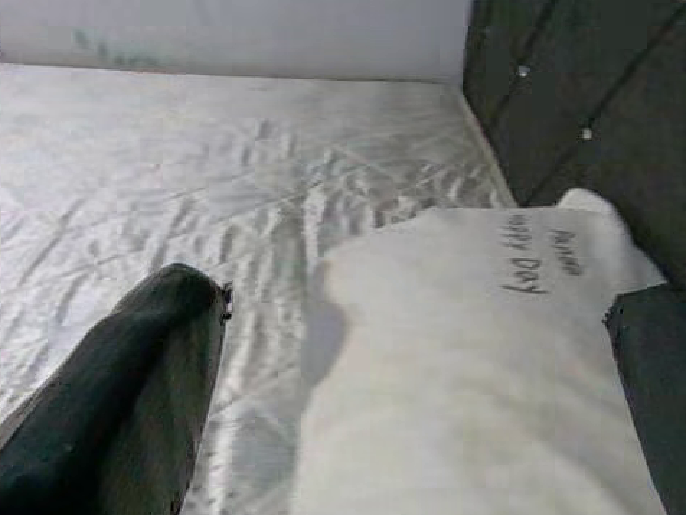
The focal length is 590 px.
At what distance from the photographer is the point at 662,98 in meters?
0.516

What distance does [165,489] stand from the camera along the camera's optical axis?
77mm

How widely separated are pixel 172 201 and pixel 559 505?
28.55 inches

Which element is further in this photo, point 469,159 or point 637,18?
point 469,159

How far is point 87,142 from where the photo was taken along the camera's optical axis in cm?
103.5

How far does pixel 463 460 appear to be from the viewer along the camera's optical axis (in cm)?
32.6

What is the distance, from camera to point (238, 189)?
91.8 cm

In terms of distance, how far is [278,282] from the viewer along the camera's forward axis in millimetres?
736

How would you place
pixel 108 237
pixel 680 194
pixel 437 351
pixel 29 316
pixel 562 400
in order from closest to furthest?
pixel 562 400 → pixel 437 351 → pixel 680 194 → pixel 29 316 → pixel 108 237

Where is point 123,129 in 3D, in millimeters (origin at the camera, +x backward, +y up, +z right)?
(-1085, 230, -396)

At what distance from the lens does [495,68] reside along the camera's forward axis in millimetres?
1047

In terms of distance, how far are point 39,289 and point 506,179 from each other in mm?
688

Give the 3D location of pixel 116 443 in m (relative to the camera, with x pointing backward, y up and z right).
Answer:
(-0.063, -0.020, -0.024)

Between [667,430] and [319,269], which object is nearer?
[667,430]

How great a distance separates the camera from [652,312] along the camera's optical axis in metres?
0.088

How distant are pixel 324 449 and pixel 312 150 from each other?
72.7cm

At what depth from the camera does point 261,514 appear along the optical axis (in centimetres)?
48.2

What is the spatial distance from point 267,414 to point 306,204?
0.402m

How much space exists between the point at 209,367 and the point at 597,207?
56.6cm

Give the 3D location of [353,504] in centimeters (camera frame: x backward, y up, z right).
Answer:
(-33.9, -14.4, 0.6)

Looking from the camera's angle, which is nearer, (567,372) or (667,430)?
(667,430)

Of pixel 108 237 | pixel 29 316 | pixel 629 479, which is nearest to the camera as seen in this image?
pixel 629 479

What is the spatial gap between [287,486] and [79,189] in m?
0.607
